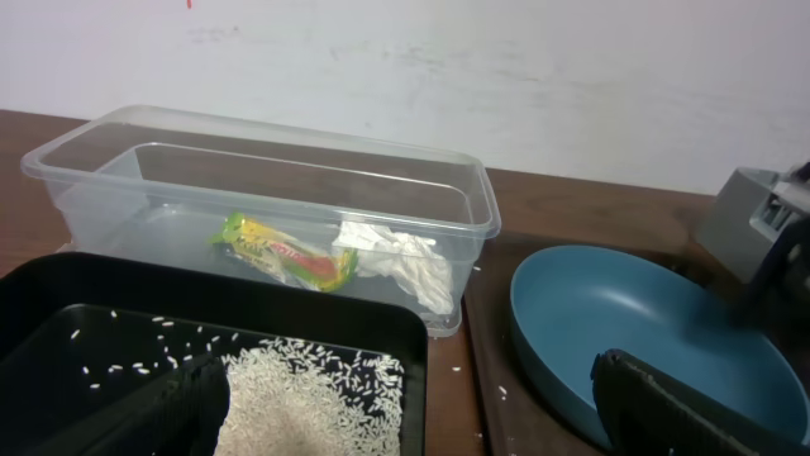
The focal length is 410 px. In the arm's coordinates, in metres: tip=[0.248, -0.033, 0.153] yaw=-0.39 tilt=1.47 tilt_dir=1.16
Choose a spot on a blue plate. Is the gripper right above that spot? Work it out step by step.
Blue plate: at (600, 302)
Going straight down, the gripper lands: below the picture
Error right in the picture ≈ 0.210 m
Error up in the picture ≈ 0.224 m
Picture right, in the arm's axes = (cos(yaw), sin(yaw)) = (cos(-0.39), sin(-0.39)) = (0.925, -0.380)
Picture up, in the arm's axes = (-sin(yaw), cos(yaw)) = (0.380, 0.925)
Move = error right × picture right + error up × picture up = 0.210 × (0.925, -0.380) + 0.224 × (0.380, 0.925) = (0.279, 0.127) m
Target = tip + move = (0.248, -0.033) + (0.279, 0.127) = (0.527, 0.094) m
Length of the move = √(0.279² + 0.127²) = 0.307 m
Lined up (within 0.02 m)? 0.307 ≥ 0.02, so no
